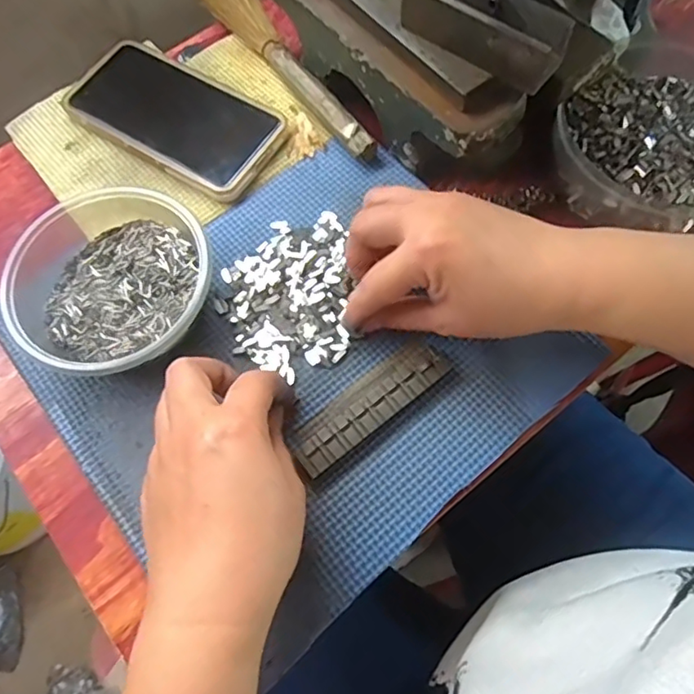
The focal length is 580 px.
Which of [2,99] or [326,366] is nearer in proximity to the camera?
[326,366]

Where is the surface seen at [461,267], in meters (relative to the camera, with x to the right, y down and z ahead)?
(0.054, -0.038, 0.276)

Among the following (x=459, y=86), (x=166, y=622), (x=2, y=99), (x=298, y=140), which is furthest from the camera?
(x=2, y=99)

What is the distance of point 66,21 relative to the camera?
55.3 cm

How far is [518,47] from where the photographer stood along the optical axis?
0.30m

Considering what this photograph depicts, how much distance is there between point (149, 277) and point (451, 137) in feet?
0.63

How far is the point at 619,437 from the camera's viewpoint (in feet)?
1.51

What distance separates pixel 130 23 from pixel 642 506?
24.76 inches

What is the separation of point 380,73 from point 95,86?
216 mm

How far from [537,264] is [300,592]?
0.655 feet

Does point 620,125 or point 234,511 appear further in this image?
point 620,125

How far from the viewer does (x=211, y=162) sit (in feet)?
1.29

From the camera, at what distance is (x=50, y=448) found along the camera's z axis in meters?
0.34

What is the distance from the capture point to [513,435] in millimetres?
325

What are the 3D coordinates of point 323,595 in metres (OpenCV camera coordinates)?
(-0.012, 0.125, 0.294)

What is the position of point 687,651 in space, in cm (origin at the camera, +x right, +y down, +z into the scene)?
(11.8, 10.6, 20.2)

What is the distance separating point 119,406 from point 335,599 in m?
0.17

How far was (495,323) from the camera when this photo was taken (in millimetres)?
295

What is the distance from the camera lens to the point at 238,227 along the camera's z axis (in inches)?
15.08

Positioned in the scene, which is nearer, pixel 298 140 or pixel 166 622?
pixel 166 622

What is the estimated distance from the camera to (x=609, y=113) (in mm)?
381

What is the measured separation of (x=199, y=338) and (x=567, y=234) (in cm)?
21.6

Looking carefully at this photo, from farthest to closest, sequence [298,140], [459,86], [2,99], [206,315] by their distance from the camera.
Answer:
[2,99]
[298,140]
[206,315]
[459,86]
